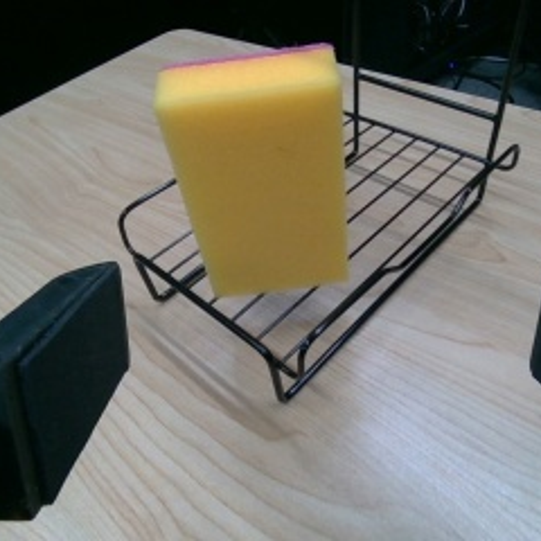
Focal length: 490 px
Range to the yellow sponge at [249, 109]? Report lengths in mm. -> 178 millimeters
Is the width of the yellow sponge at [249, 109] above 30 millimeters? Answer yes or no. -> Yes
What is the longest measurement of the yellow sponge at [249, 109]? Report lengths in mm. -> 108 millimeters
